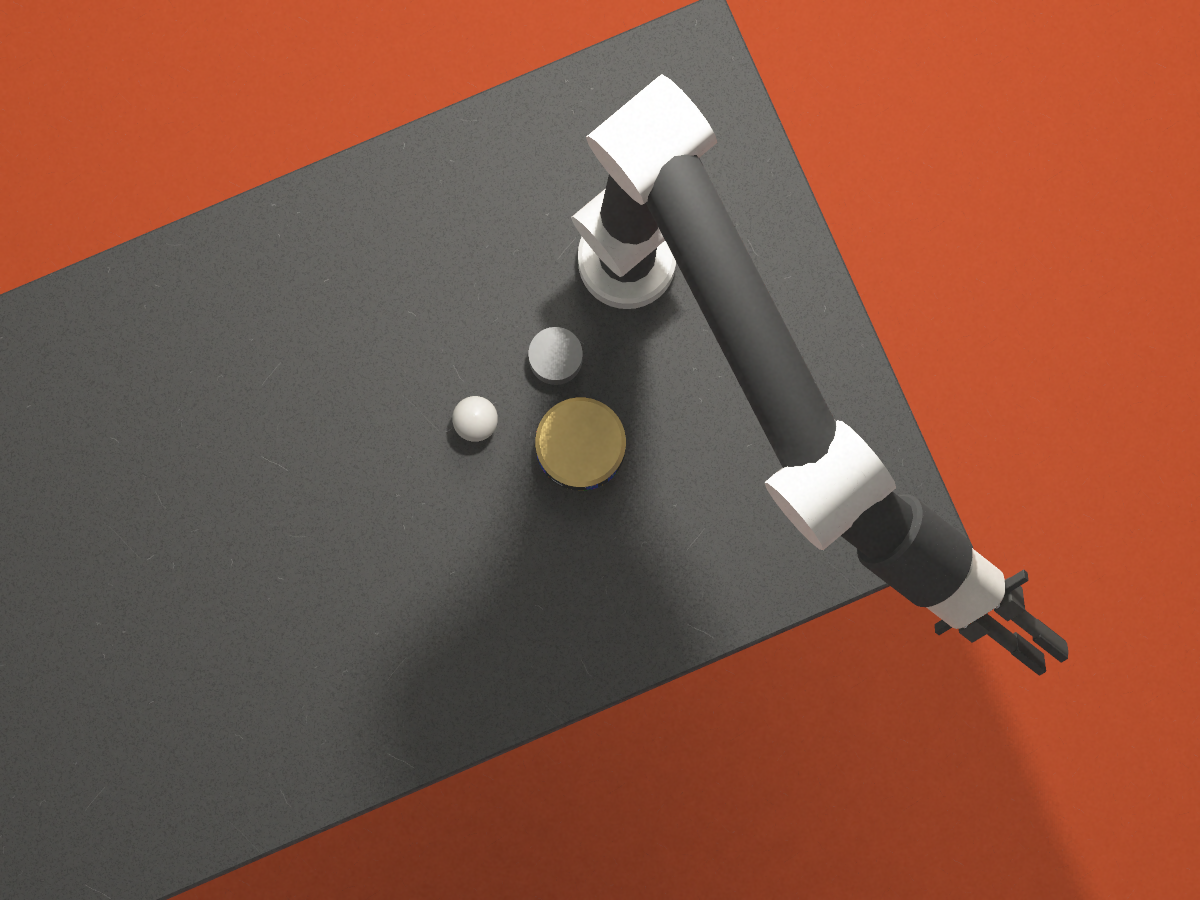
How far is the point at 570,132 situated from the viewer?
11.367 feet

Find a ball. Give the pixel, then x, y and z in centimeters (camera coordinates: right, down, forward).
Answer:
[475,418], at (-11.6, -2.9, 338.0)

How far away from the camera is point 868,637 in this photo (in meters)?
4.219

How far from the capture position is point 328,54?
4.321m

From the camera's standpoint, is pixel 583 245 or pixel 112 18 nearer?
pixel 583 245

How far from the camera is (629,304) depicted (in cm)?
341.3

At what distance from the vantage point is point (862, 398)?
3.427 m

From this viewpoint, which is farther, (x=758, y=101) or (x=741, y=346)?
(x=758, y=101)

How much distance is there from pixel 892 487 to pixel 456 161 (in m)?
0.759

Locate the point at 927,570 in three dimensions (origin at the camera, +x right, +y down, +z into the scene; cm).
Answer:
(26.3, 9.7, 290.4)

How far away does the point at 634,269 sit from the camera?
10.988 feet

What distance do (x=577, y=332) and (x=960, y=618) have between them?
2.048 ft

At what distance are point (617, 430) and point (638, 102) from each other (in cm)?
58.5

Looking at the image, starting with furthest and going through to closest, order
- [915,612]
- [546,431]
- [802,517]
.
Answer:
[915,612]
[546,431]
[802,517]

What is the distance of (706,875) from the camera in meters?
4.178

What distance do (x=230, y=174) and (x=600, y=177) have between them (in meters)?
0.951

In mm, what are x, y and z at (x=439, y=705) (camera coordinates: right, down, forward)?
(-150, 239, 3383)

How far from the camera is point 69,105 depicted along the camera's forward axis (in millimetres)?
4311
